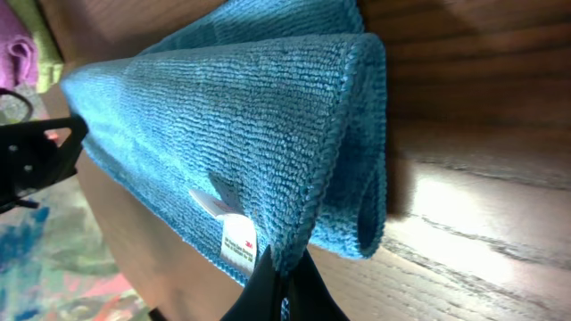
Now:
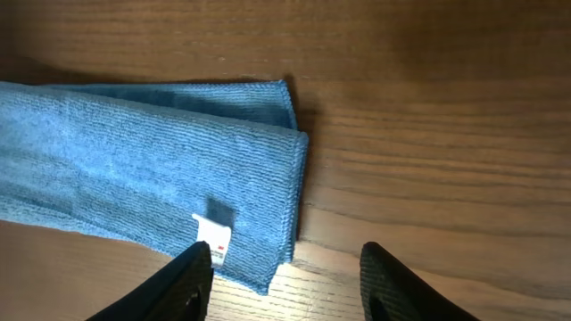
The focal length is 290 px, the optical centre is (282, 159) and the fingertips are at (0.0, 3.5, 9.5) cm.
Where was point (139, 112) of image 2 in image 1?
[173, 58]
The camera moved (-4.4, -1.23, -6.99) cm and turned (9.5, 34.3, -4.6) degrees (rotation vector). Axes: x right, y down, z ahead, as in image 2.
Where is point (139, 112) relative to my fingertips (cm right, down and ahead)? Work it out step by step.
Match in image 1: (173, 58)
Lens distortion: small
Without the rotation = (173, 58) rotated by (-9.5, -34.3, 4.6) degrees = (-95, 47)
Shift in x = -95 − 139 = -234 px
Pixels from centre = -95 − 282 = -377 px
Depth = (focal length × move right − pixels from centre × move ahead) ÷ shift = (290 × (-4.4) − (-377) × (-6.99)) ÷ (-234) = (-1276 − 2635.23) ÷ (-234) = -3911.23 ÷ (-234) = 16.7 cm
Right of the camera = (x − centre x) × depth ÷ focal length = (139 − 282) × 16.7 ÷ 290 = -8.2 cm
Down from the camera = (y − centre y) × depth ÷ focal length = (112 − 159) × 16.7 ÷ 290 = -2.7 cm
From the fingertips = (right, down, depth) − fingertips = (-8.2, -2.7, 16.7) − (0.0, 3.5, 9.5) = (-8.2, -6.2, 7.2) cm
Between the fingers? no
